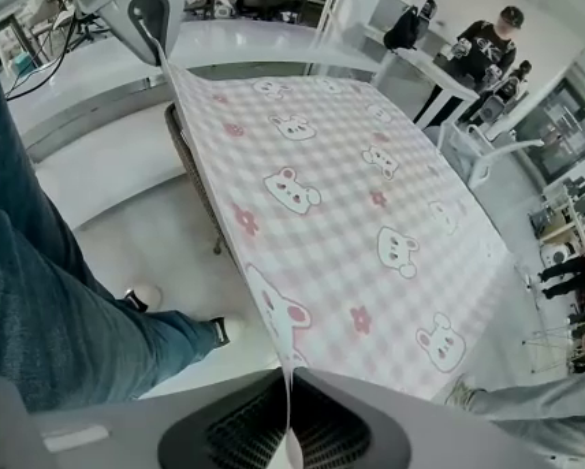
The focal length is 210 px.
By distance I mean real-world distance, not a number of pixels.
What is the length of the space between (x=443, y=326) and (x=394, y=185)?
0.23 metres

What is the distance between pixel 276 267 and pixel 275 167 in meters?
0.14

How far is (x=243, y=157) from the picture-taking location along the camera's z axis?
10.50 inches

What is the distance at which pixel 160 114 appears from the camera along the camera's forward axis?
976 mm

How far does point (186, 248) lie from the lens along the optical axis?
2.896 ft

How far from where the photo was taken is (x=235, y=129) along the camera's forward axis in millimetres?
292

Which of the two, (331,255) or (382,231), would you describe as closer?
(331,255)

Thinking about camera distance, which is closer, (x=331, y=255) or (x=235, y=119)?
(x=331, y=255)

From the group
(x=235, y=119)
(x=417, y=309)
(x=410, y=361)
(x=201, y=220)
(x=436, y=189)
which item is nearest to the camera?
(x=410, y=361)

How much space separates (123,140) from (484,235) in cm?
142.5

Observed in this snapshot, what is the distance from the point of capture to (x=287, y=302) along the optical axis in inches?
7.36

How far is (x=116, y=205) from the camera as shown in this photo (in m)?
0.88

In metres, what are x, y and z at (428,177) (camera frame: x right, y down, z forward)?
(0.275, -0.125, 0.377)

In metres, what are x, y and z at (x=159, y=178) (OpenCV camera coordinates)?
(-0.596, -0.267, 0.845)

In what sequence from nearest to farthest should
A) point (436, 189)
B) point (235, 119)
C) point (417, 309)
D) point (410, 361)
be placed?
point (410, 361) → point (417, 309) → point (235, 119) → point (436, 189)

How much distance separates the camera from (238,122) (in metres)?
0.30

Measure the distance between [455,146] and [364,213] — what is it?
1.16 meters

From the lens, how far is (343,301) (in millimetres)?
203

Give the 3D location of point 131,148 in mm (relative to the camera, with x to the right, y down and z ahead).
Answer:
(-762, -437, 834)

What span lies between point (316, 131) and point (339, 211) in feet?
0.54

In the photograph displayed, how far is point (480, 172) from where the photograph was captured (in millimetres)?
888

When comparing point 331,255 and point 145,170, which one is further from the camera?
point 145,170

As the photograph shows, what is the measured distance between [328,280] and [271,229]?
0.273ft
